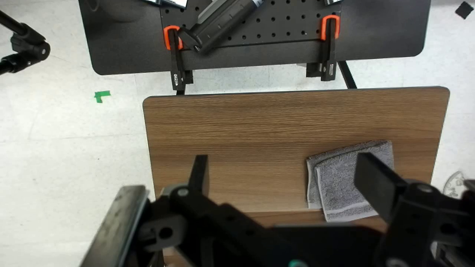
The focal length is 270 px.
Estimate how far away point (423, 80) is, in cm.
114.3
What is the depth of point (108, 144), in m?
1.265
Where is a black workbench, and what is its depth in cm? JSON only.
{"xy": [126, 48], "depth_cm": 47.2}
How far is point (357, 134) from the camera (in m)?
0.600
